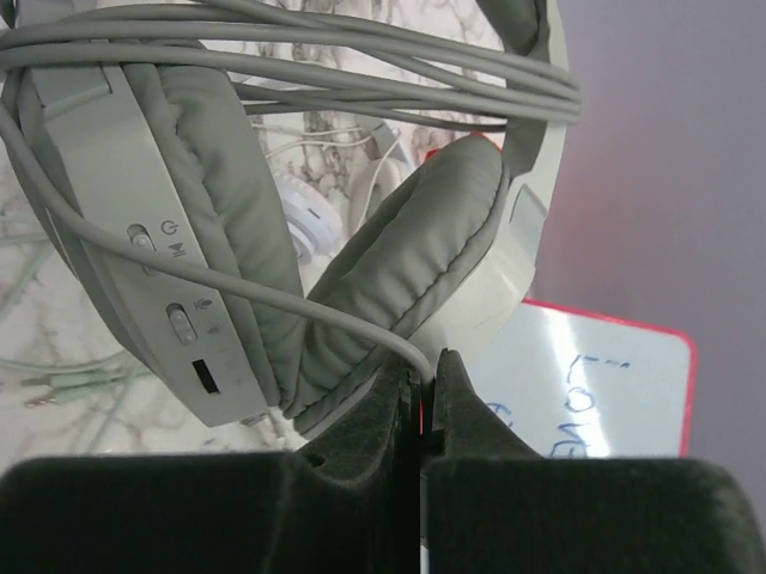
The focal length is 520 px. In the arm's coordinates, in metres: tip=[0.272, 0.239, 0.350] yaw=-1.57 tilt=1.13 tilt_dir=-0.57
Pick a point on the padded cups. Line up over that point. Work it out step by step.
Padded cups: at (413, 269)
Going straight down, the gripper lands at: (100, 318)
Offset right in the picture ≈ -0.005 m (as if seen from straight overhead; perspective puts the point's pixel right of the landing spot)
Offset up in the picture ≈ 0.025 m
Picture right, in the arm's axes = (cos(yaw), sin(yaw)) = (cos(-1.57), sin(-1.57)) = (0.001, -1.000)
Picture up, in the arm's axes = (-sin(yaw), cos(yaw)) = (1.000, 0.001)
Move = offset right * picture right + offset up * picture up = -0.005 * (0.001, -1.000) + 0.025 * (1.000, 0.001) = (0.025, 0.005) m
New position = tip + move = (0.272, 0.239) + (0.025, 0.005) = (0.297, 0.244) m
Distance to move = sqrt(0.025^2 + 0.005^2) = 0.025 m
Lined up to begin with (within 0.02 m)? 0.025 >= 0.02, so no
